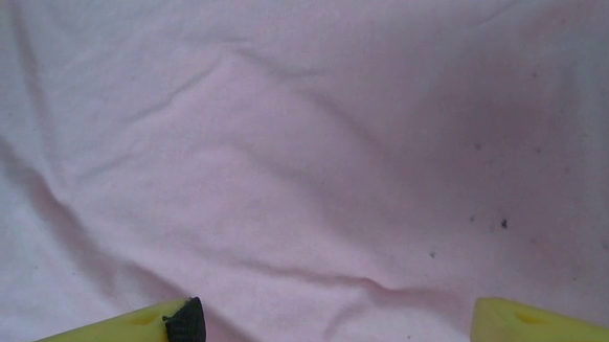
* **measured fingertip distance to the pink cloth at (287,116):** 4.6 in
